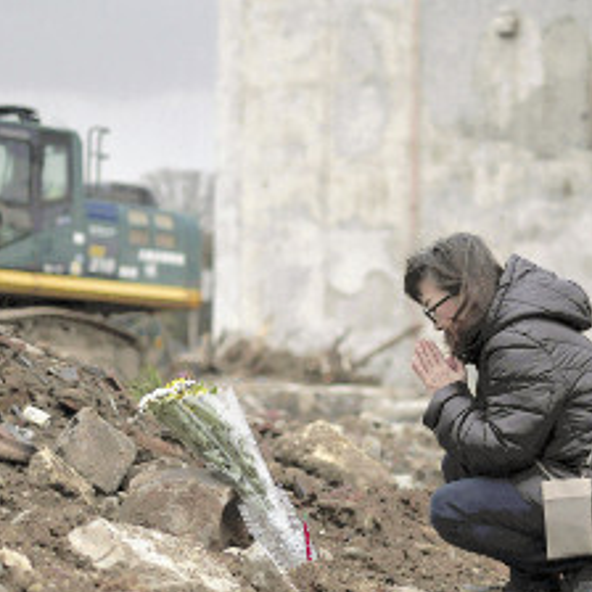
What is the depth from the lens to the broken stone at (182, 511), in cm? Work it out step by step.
Edges: (122, 493), (232, 527)
Real size across the line of sight ≈ 35.7 cm
Apparent size = √((232 - 122)² + (527 - 493)²) = 115 px
Focal length ≈ 1370 px
Distance from the camera = focal length × real size / apparent size = 1370 × 35.7 / 115 = 425.3 cm
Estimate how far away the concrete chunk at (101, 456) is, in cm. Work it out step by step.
Edges: (64, 429), (126, 477)
Real size across the line of sight ≈ 26.6 cm
Apparent size = √((126 - 64)² + (477 - 429)²) = 78 px
Distance from the camera = focal length × real size / apparent size = 1370 × 26.6 / 78 = 467.2 cm
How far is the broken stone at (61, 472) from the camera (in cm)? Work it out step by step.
Edges: (28, 464), (94, 489)
Real size across the line of sight ≈ 23.2 cm
Apparent size = √((94 - 28)² + (489 - 464)²) = 71 px
Distance from the camera = focal length × real size / apparent size = 1370 × 23.2 / 71 = 447.7 cm
